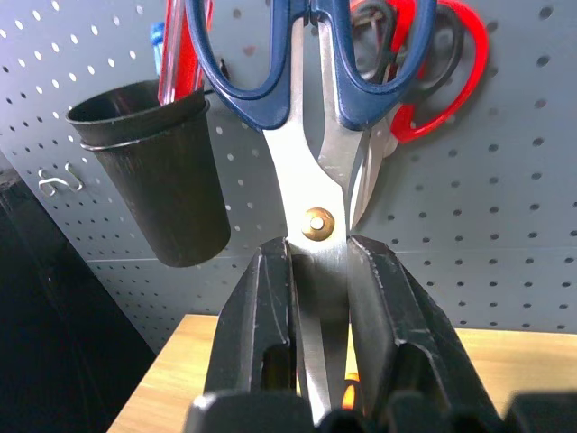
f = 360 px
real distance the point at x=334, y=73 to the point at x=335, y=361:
83 mm
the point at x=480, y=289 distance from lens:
297 mm
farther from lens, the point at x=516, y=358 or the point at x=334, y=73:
the point at x=516, y=358
